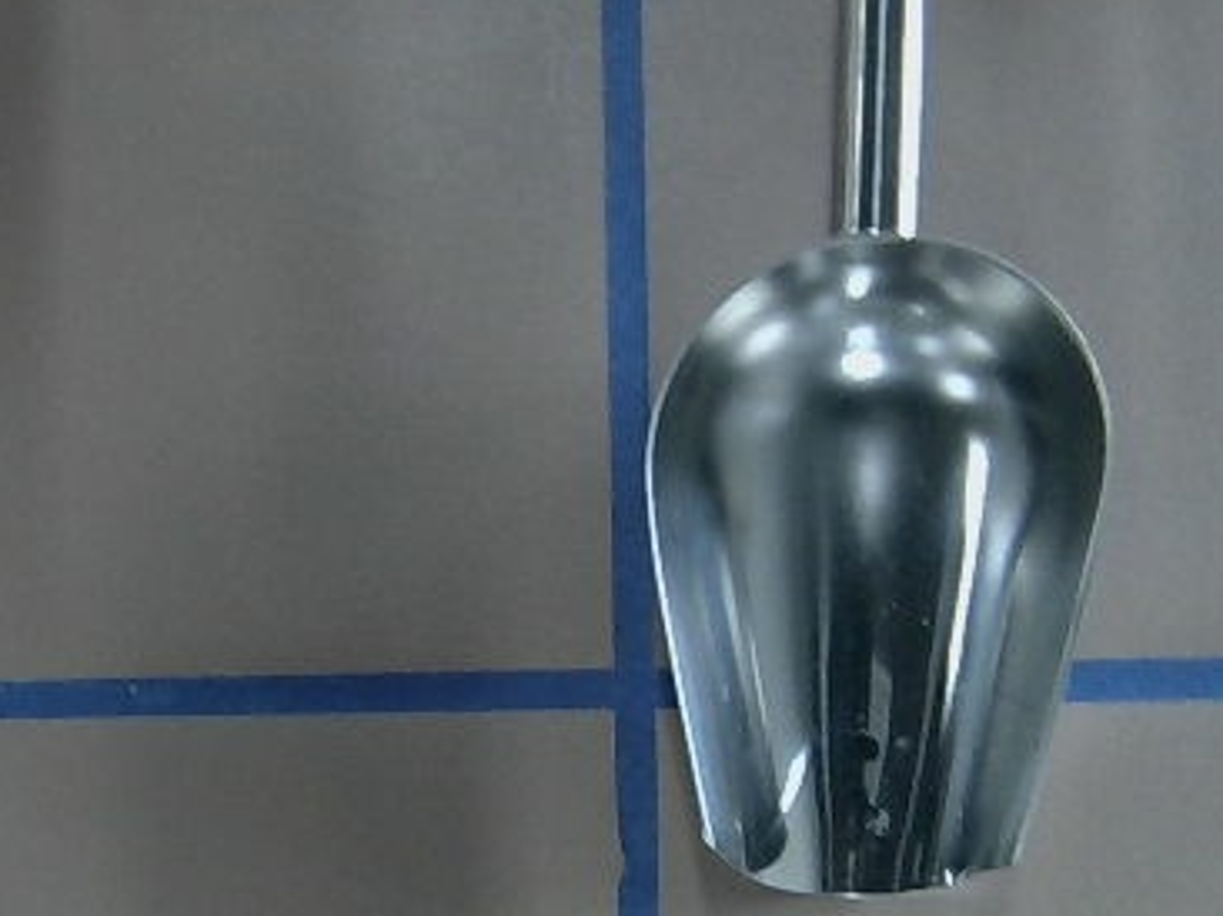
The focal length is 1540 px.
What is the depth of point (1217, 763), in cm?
35.9
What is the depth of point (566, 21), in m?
0.391
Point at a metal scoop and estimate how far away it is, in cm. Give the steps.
Pixel: (883, 419)
Endpoints: (695, 341), (1102, 414)
Span in pixels = √((1102 − 695)² + (414 − 341)²) = 413 px
Physical span ≈ 8.6 cm
Depth = focal length × physical span ÷ span in pixels = 1540 × 8.6 ÷ 413 = 32.1 cm
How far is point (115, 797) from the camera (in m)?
0.395
